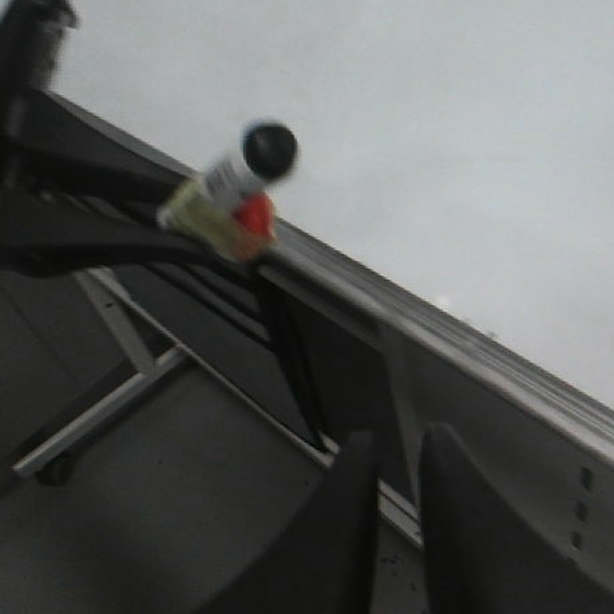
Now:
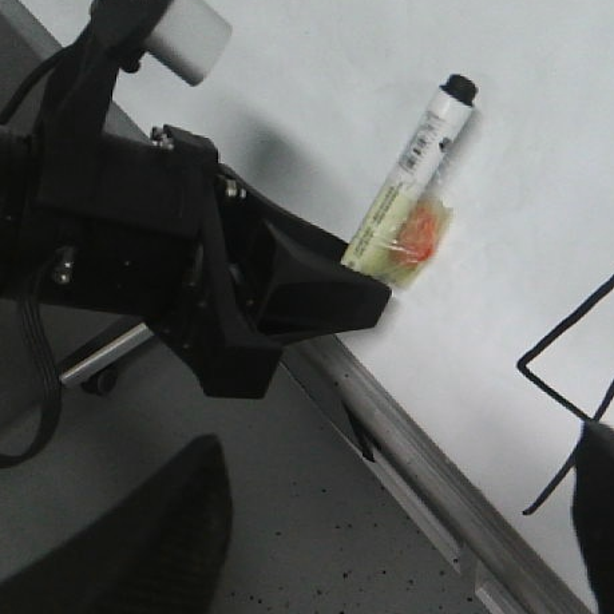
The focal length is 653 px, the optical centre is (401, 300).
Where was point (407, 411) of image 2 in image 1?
[299, 223]
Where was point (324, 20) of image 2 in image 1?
out of view
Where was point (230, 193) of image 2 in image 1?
moved
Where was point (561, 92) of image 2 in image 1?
out of view
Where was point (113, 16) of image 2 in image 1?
moved
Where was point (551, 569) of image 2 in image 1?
[424, 298]
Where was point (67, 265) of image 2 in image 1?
moved
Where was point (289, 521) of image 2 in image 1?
hidden
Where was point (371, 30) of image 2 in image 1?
out of view
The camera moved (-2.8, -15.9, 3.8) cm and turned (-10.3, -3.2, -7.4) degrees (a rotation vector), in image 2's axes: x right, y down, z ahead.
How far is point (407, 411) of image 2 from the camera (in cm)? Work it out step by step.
In image 1: (299, 223)
Lens distortion: small
Without the rotation = (299, 223) rotated by (10.3, 3.2, 7.4) degrees = (352, 91)
Shift in y = 91 - 411 = -320 px
Pixels from centre = 91 - 300 = -209 px
Depth = (focal length × move down - pixels from centre × move ahead) / shift = (653 × (-15.9) - (-209) × 3.8) / (-320) = (-10382.7 - (-794.2)) / (-320) = -9588.5 / (-320) = 30.0 cm
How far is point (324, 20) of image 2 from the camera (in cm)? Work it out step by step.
In image 1: out of view, so can't triangulate
Depth ≈ 32.6 cm
